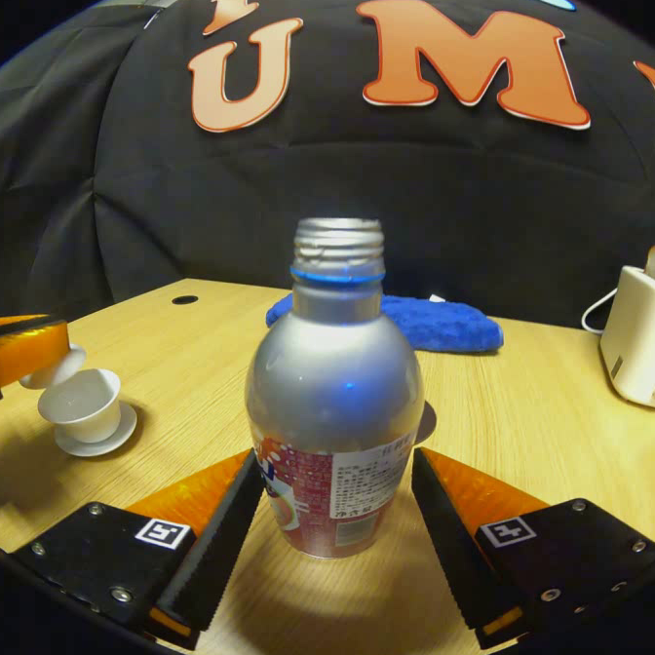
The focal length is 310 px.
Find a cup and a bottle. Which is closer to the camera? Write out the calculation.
Cup: pixel (82, 404), depth: about 20.0 cm
Bottle: pixel (333, 391), depth: about 7.7 cm
Depths: 7.7 < 20.0
Closer: bottle
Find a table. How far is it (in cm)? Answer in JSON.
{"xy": [536, 420], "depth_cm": 22.9}
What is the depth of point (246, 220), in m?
0.534
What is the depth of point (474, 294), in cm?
44.4
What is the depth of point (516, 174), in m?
0.326
